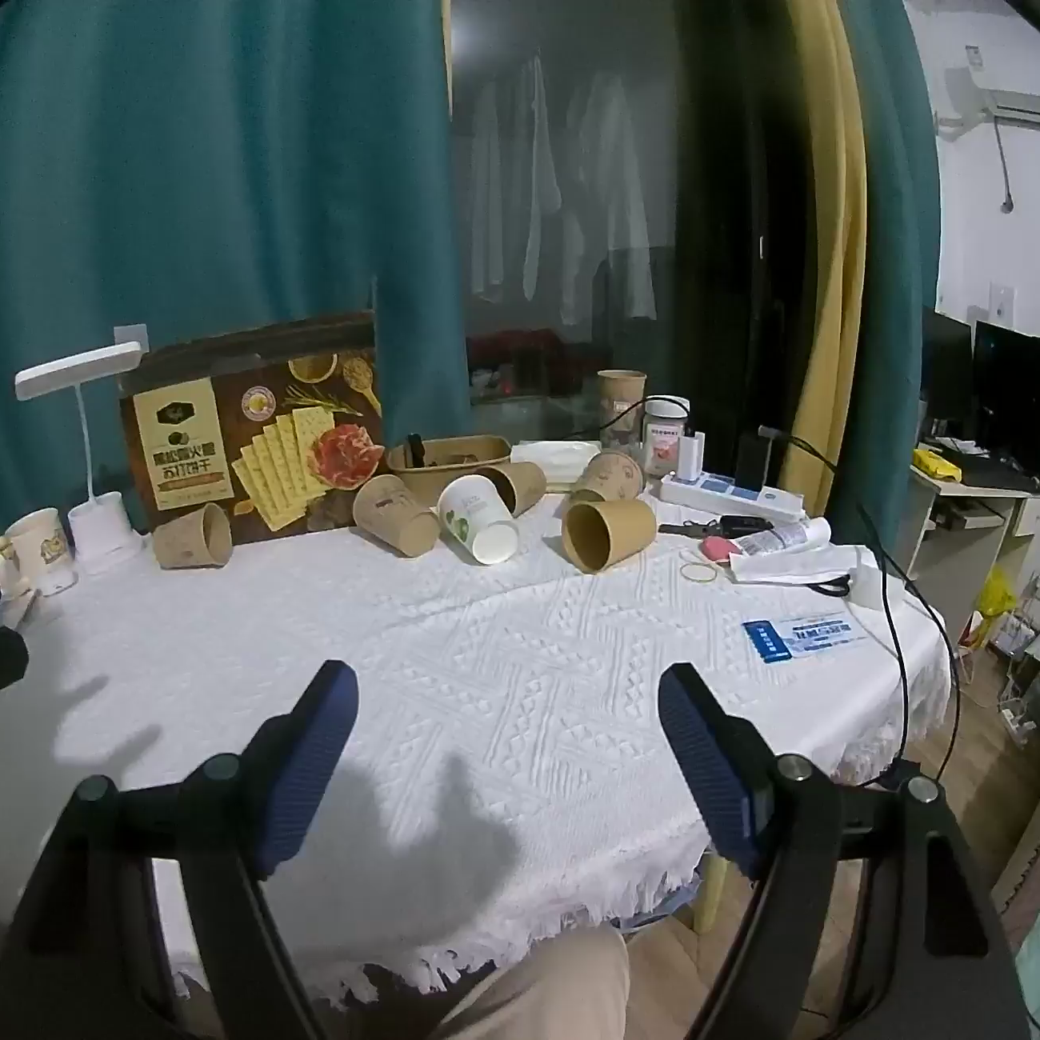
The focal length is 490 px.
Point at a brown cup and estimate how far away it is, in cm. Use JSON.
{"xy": [396, 514], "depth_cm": 51.8}
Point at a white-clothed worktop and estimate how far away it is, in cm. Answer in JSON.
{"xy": [538, 641], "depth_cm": 40.3}
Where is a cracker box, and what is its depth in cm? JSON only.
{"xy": [258, 449], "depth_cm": 53.0}
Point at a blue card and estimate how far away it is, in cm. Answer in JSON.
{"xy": [798, 637], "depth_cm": 37.8}
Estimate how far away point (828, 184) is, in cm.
62.6
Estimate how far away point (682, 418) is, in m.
0.661
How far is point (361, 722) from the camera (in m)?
0.324
